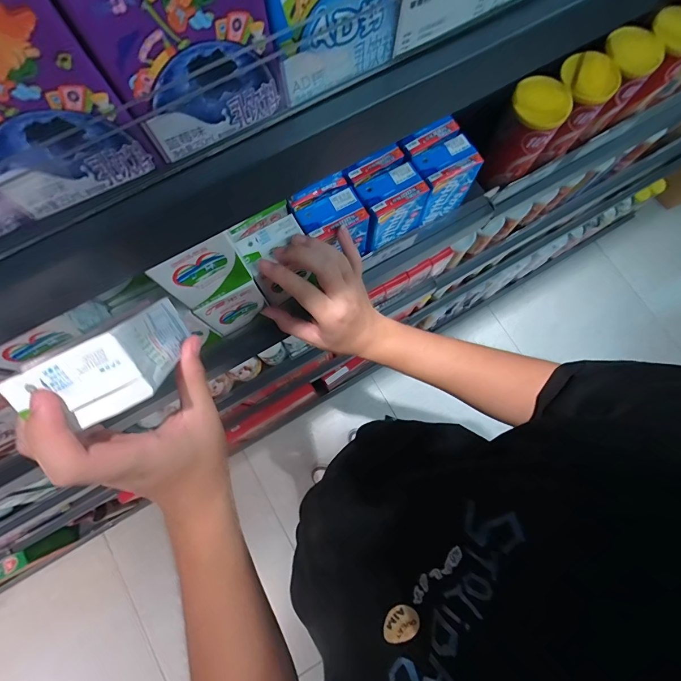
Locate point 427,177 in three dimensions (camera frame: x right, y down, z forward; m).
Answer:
(0.087, -0.163, 0.357)

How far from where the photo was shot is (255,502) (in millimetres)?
1436

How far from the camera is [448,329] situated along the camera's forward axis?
1686 mm

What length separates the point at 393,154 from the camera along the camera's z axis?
1.188 ft

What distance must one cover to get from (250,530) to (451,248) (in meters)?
1.28

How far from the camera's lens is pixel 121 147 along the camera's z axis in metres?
0.15

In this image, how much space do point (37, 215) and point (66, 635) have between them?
87.35 inches

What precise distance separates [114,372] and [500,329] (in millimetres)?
1639

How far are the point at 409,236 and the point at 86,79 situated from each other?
1.147 ft

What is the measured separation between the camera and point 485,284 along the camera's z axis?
1211 mm

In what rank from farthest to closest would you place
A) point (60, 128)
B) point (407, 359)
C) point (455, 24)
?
point (407, 359), point (455, 24), point (60, 128)

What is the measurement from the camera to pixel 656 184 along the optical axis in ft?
4.47

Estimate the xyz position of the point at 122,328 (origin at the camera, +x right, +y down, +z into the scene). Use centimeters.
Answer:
(-12.2, -0.6, 19.9)

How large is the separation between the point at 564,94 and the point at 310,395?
93.6 cm

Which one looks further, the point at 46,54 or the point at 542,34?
the point at 542,34

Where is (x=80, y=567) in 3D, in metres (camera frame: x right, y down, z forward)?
(-1.205, 1.048, 1.650)

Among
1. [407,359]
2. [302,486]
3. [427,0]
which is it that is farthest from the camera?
[302,486]

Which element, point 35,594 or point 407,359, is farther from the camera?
point 35,594

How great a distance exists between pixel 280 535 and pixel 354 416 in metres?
0.55

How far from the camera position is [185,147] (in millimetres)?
165

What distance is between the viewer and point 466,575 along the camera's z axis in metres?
0.24

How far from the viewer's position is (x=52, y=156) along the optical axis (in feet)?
0.47

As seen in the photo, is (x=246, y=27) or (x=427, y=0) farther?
(x=427, y=0)
